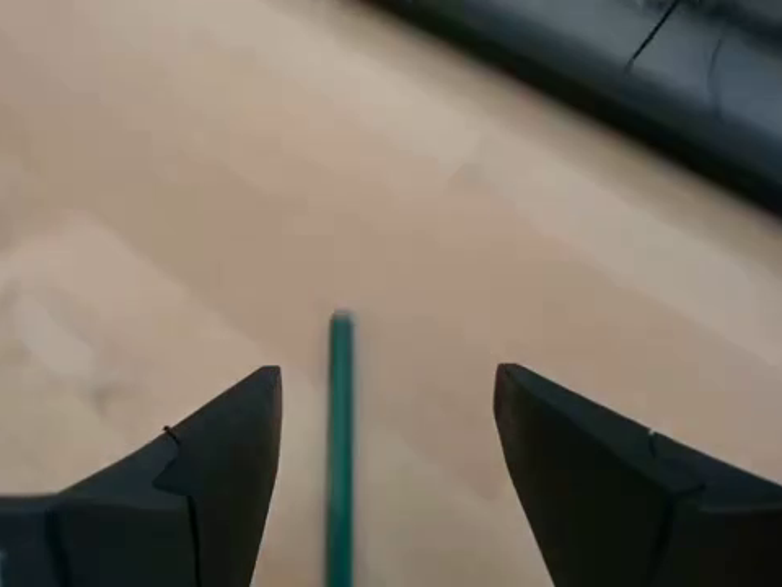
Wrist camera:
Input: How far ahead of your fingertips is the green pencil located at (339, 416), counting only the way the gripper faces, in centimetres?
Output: about 4.1 cm
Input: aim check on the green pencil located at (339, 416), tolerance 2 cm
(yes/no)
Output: no
